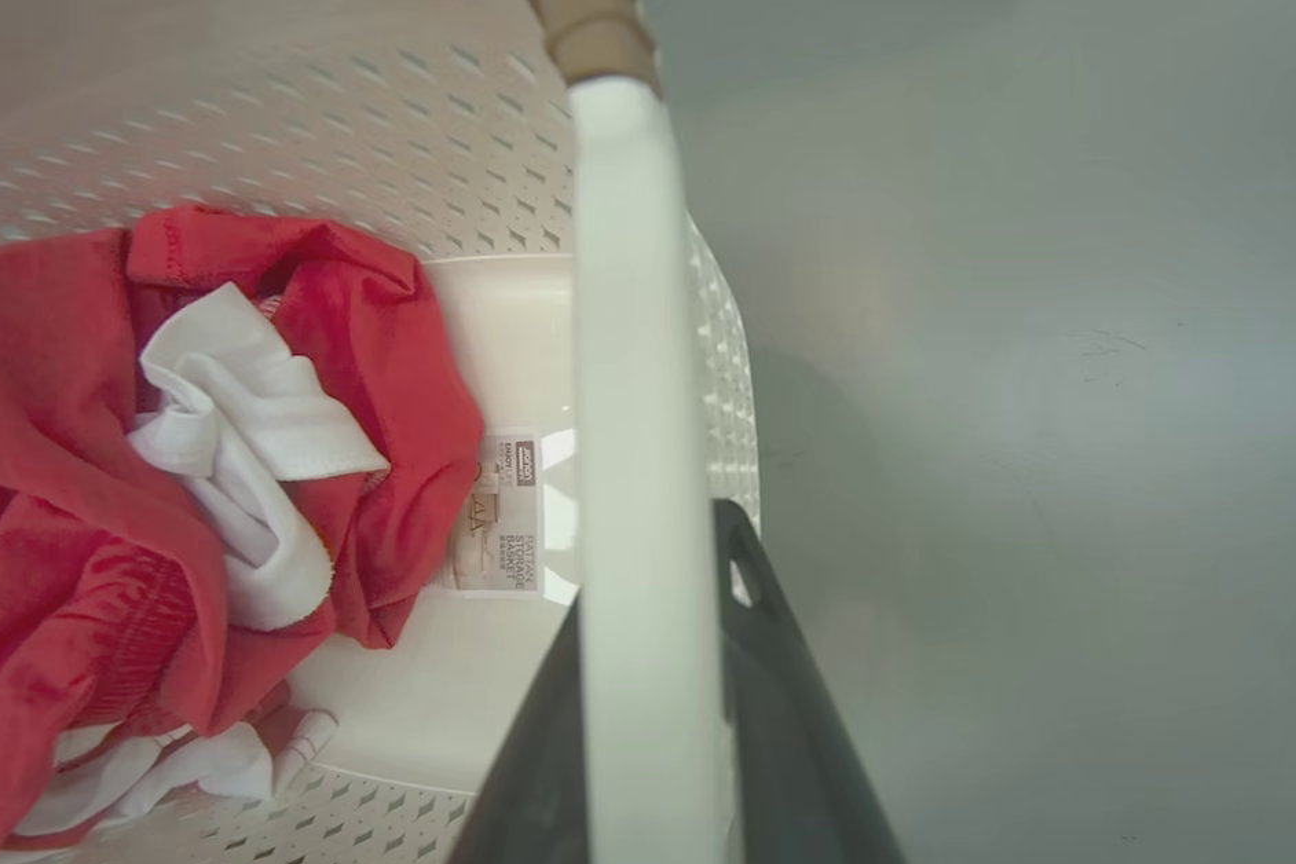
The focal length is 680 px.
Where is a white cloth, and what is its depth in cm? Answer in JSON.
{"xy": [248, 431], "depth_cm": 17.3}
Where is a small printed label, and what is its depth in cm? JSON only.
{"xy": [493, 562], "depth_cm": 22.7}
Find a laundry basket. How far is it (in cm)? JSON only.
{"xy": [72, 90], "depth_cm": 14.8}
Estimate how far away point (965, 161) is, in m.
0.238
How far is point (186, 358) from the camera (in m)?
0.167
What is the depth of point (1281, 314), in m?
0.211
